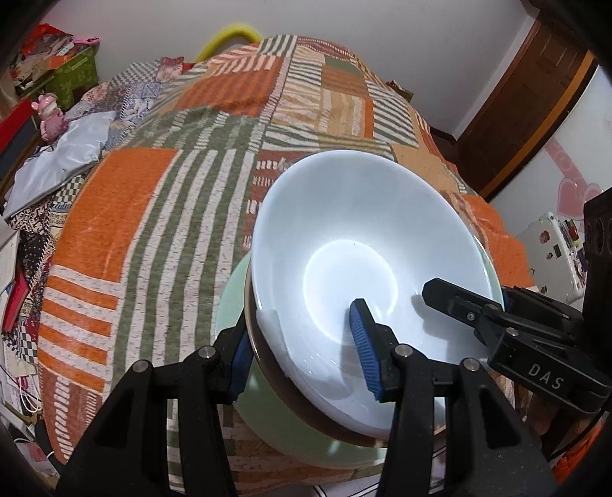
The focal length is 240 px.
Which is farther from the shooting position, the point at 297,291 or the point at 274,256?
the point at 297,291

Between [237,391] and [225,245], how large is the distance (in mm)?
137

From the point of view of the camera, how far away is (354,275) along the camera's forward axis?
0.455 ft

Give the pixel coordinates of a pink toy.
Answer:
[48,115]

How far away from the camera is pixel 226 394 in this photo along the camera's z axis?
0.061 meters

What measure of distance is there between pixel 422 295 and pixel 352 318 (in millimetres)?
54

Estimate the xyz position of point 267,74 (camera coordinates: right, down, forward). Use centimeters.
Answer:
(-8.1, -36.0, 38.8)

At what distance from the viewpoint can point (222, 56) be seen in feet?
1.483

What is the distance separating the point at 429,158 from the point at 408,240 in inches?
12.27

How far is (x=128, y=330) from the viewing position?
136 millimetres

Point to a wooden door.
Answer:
[536, 96]

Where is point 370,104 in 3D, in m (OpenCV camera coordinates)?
(0.139, -0.310, 0.430)

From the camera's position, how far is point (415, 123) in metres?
0.494

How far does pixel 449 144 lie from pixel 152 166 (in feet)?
8.478

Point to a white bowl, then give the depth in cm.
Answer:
[363, 245], 15.0 cm

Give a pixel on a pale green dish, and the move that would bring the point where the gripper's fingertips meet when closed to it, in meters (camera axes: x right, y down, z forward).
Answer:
(230, 298), offset (-0.048, -0.002, 0.011)

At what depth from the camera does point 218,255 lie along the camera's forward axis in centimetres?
18.2

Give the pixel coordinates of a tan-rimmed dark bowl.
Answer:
[251, 317]

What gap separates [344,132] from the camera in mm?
388

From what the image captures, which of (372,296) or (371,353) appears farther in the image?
(372,296)

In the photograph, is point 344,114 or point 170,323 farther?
point 344,114

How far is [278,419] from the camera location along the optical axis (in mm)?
109
